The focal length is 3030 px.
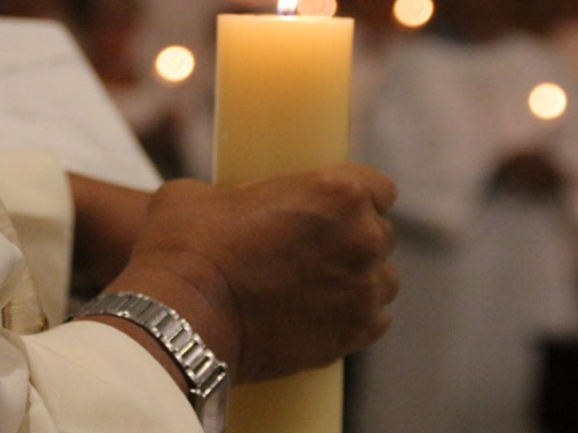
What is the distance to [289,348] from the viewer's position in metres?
1.84

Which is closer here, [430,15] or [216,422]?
[216,422]

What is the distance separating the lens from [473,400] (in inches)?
339

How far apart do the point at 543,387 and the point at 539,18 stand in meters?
1.73

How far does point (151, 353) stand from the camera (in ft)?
5.55

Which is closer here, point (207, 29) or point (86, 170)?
point (86, 170)

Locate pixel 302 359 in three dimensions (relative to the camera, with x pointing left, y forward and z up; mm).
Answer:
(-8, 1853, -87)

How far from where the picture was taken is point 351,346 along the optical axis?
1895mm

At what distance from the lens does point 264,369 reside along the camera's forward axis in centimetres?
185

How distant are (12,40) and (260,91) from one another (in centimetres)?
108

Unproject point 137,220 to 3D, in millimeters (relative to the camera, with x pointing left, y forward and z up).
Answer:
(122, 2437, -3)

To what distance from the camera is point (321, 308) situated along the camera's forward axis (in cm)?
183

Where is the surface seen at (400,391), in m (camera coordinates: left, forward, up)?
(-0.31, 8.40, -0.48)

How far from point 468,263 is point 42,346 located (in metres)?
7.03

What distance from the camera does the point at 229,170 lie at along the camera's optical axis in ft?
6.10

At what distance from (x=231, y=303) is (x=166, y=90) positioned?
6.47 meters

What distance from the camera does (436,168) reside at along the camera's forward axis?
8.33m

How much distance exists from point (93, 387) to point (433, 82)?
22.9 ft

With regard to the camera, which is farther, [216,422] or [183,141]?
[183,141]

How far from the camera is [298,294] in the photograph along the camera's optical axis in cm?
181

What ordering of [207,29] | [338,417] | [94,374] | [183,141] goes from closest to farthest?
[94,374], [338,417], [183,141], [207,29]

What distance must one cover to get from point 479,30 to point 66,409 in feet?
24.7

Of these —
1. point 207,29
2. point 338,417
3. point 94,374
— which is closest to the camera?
point 94,374
